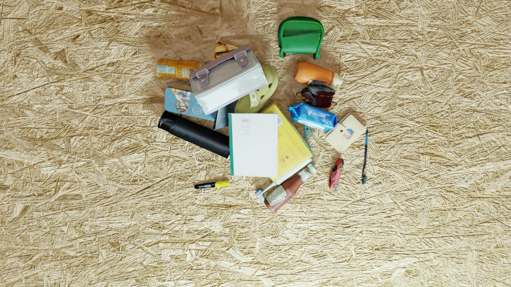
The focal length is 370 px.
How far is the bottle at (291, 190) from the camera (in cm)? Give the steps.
Edges: (267, 207), (313, 165)
Physical size across the view ≈ 20.6 cm
Size in pixels = √((313 − 267)² + (207 − 165)²) = 62 px
Depth = focal length × physical size ÷ size in pixels = 370 × 20.6 ÷ 62 = 122.9 cm
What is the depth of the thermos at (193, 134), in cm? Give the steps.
Edges: (159, 118), (229, 148)
Physical size across the view ≈ 24.1 cm
Size in pixels = √((229 − 159)² + (148 − 118)²) = 76 px
Depth = focal length × physical size ÷ size in pixels = 370 × 24.1 ÷ 76 = 117.3 cm
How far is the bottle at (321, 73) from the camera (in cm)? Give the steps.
Edges: (295, 66), (341, 84)
Physical size across the view ≈ 14.9 cm
Size in pixels = √((341 − 295)² + (84 − 66)²) = 49 px
Depth = focal length × physical size ÷ size in pixels = 370 × 14.9 ÷ 49 = 112.5 cm
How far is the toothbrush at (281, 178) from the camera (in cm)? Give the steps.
Edges: (255, 195), (311, 160)
Physical size across the view ≈ 21.7 cm
Size in pixels = √((311 − 255)² + (195 − 160)²) = 66 px
Depth = focal length × physical size ÷ size in pixels = 370 × 21.7 ÷ 66 = 121.7 cm
